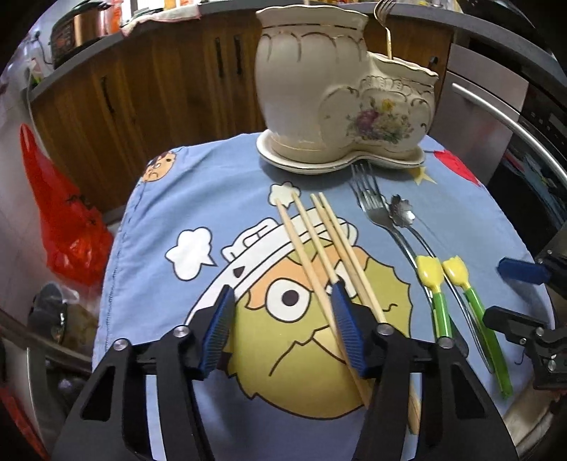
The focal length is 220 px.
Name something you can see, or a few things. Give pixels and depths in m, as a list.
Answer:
- cream ceramic holder (340, 92): 0.123 m
- flower-bowled spoon (402, 209): 0.171 m
- steel fork (372, 201): 0.179 m
- matching saucer (340, 161): 0.178 m
- blue cartoon cloth (198, 198): 0.179 m

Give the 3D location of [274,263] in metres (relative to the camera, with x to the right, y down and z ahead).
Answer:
(-0.006, 0.019, 0.144)

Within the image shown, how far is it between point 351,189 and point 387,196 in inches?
1.38

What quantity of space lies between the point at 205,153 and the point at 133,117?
0.624 metres

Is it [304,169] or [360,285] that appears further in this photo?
[304,169]

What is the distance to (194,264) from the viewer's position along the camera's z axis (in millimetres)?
143

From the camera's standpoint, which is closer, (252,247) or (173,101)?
(252,247)

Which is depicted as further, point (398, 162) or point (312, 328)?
point (398, 162)

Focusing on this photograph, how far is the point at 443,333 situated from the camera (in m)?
0.099

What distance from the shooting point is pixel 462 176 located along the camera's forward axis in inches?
8.42

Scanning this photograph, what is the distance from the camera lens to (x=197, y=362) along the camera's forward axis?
0.063 m

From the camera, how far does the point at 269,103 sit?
0.147 metres

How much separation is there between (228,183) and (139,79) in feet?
2.184

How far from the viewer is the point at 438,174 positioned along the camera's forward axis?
211mm

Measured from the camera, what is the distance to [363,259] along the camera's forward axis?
14.5 centimetres

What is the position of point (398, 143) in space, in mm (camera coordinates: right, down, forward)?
(106, -84, 169)

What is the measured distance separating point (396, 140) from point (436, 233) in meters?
0.091

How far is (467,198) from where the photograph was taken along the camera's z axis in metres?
0.187
